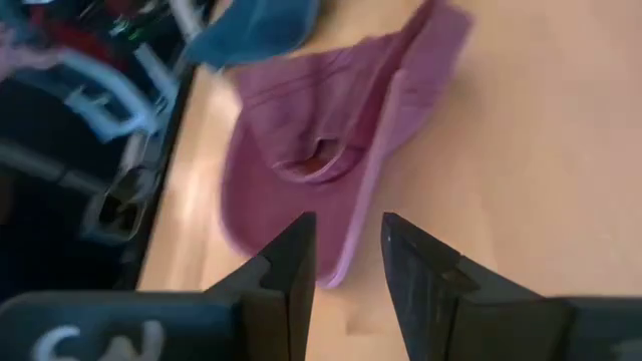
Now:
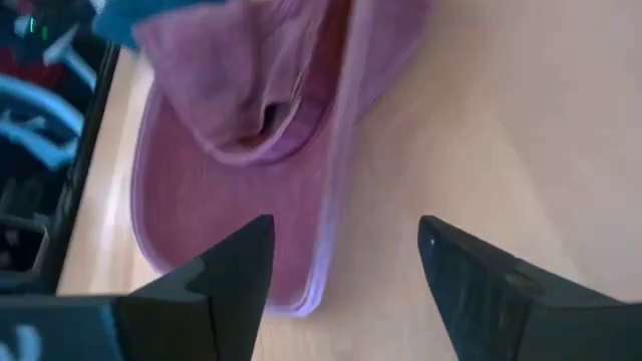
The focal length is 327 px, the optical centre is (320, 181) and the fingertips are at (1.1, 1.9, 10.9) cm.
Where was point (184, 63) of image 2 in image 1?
[263, 103]
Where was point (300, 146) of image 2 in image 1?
[340, 175]
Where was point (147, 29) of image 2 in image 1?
[241, 76]
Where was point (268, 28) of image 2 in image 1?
[323, 75]
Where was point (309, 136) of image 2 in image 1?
[348, 169]
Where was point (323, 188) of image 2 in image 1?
[354, 208]
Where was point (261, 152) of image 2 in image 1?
[312, 177]
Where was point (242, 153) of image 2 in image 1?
[297, 175]
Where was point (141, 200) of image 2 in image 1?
[225, 202]
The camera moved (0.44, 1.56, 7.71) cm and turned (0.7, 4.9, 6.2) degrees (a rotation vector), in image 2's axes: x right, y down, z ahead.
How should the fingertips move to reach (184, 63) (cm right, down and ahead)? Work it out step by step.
In image 1: (263, 103)
Lens distortion: small
With the camera's turn undone = (263, 103) rotated by (-0.7, -4.9, -6.2) degrees = (226, 114)
Disparity in y = 114 - 63 = 51 px
Pixels from centre = 114 - 181 = -67 px
Depth = (focal length * move down - pixels from centre * move ahead) / disparity = (327 * 1.56 - (-67) * 7.71) / 51 = (510.12 - (-516.57)) / 51 = 1026.69 / 51 = 20.1 cm
Right of the camera = (x - centre x) * depth / focal length = (184 - 320) * 20.1 / 327 = -8.4 cm
Down from the camera = (y - centre y) * depth / focal length = (63 - 181) * 20.1 / 327 = -7.3 cm
From the fingertips = (right, down, depth) - fingertips = (-8.4, -7.3, 20.1) - (1.1, 1.9, 10.9) = (-9.5, -9.2, 9.2) cm
Between the fingers? no
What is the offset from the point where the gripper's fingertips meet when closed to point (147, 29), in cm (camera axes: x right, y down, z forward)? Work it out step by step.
In image 1: (241, 76)
Lens distortion: small
With the camera's turn undone = (241, 76) rotated by (-0.7, -4.9, -6.2) degrees = (200, 89)
Disparity in y = 89 - 29 = 60 px
Pixels from centre = 89 - 181 = -92 px
Depth = (focal length * move down - pixels from centre * move ahead) / disparity = (327 * 1.56 - (-92) * 7.71) / 60 = (510.12 - (-709.32)) / 60 = 1219.44 / 60 = 20.3 cm
Right of the camera: about -10.9 cm
Down from the camera: about -9.5 cm
From the fingertips = (right, down, depth) - fingertips = (-10.9, -9.5, 20.3) - (1.1, 1.9, 10.9) = (-12.0, -11.4, 9.4) cm
Between the fingers? no
